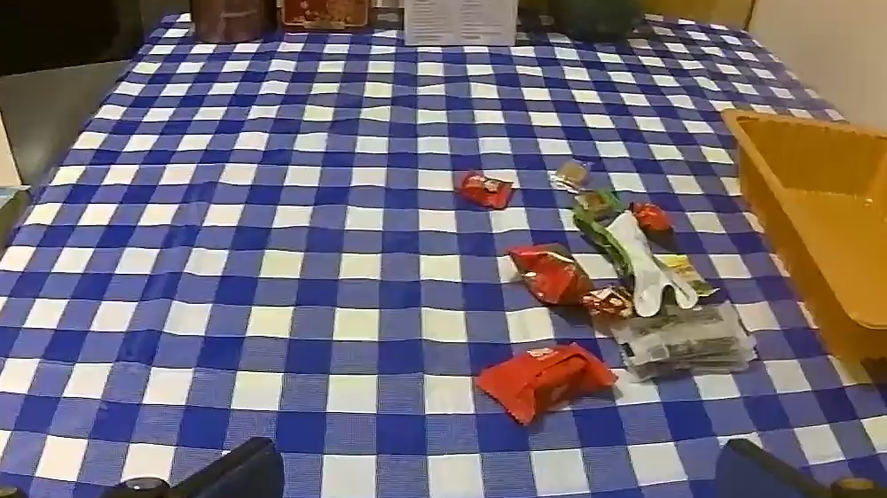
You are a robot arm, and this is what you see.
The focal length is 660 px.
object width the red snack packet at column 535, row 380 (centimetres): 3.4
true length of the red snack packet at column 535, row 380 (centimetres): 6.1
